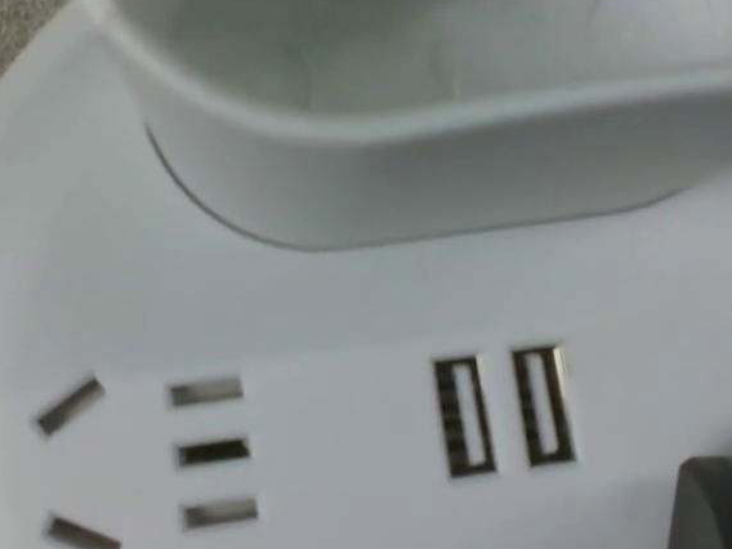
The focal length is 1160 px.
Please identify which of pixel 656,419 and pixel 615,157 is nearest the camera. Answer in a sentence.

Pixel 615,157 sits closer.

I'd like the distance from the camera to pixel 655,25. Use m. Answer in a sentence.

I'd say 0.13 m.

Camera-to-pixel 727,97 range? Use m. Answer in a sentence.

It's roughly 0.07 m from the lens.

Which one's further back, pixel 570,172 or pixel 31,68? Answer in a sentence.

Pixel 31,68 is further.

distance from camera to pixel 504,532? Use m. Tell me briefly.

Approximately 0.12 m.

